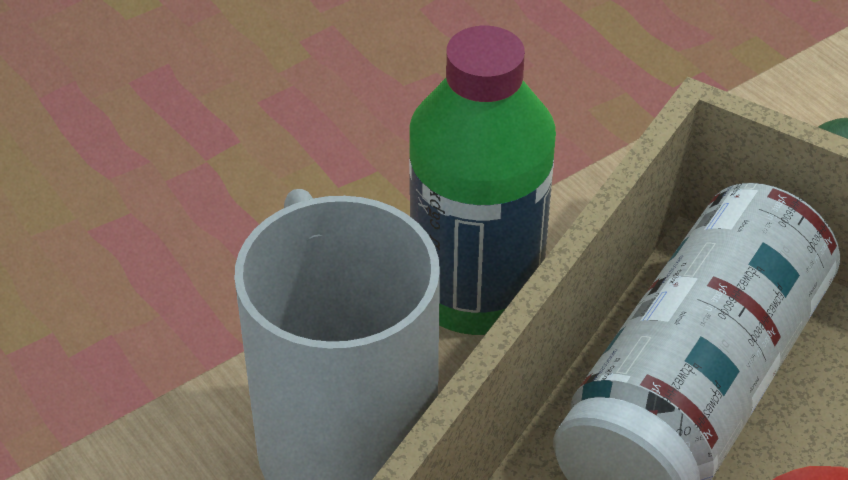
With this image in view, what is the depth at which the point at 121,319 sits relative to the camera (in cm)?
148.2

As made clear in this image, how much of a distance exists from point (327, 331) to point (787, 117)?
0.701 ft

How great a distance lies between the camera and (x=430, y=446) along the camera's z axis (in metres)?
0.552

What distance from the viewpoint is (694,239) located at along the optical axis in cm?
64.6

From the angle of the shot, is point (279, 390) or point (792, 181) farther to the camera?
point (792, 181)

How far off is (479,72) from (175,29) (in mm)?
1226

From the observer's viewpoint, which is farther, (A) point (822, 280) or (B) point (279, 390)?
(A) point (822, 280)

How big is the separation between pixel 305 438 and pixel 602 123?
1.126 m

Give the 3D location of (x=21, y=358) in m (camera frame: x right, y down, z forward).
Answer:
(-0.370, 0.109, 1.450)

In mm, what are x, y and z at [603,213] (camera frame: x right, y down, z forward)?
(71, -11, 629)

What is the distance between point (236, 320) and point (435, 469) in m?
0.936

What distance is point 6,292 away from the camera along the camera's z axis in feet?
4.938

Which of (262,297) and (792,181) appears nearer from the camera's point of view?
(262,297)

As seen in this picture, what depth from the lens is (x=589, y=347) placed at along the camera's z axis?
0.674m

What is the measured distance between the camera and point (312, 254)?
1.990 feet

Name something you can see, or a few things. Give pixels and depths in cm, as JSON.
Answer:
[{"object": "jar", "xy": [701, 342], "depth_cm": 59.9}]

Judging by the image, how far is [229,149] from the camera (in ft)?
5.378

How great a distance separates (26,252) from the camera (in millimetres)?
1540
